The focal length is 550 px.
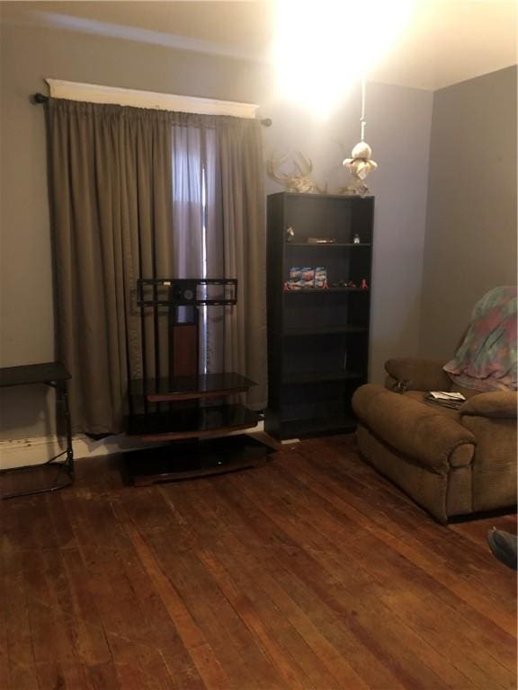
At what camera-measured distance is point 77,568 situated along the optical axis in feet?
7.73

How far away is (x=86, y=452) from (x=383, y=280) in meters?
2.57

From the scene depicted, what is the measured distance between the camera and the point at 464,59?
3.60 meters

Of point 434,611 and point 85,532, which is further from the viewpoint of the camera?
point 85,532

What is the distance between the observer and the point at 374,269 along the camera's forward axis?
14.3ft

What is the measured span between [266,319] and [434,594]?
2.17 metres

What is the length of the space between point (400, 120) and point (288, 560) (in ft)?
11.0

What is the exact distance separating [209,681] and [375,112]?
382 centimetres

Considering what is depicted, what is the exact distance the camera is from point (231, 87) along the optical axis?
3641mm

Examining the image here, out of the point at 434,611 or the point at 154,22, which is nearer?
the point at 434,611

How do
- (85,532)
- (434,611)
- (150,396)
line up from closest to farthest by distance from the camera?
(434,611) < (85,532) < (150,396)

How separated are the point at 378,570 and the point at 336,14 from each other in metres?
2.74

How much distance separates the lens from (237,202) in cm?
365

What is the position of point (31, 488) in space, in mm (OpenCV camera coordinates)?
(-1282, 810, 3121)

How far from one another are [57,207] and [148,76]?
3.32 feet

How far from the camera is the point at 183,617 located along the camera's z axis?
206cm

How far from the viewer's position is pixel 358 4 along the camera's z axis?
275 centimetres

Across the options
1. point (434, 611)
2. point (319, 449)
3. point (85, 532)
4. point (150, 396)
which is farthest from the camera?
point (319, 449)

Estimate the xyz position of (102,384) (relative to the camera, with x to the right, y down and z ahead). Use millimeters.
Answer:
(-967, 242, 3426)

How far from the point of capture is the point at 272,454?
12.0ft

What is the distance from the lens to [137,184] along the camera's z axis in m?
3.37

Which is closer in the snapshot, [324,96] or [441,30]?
[441,30]

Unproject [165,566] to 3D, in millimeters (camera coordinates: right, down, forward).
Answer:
(-401, 955, 2381)
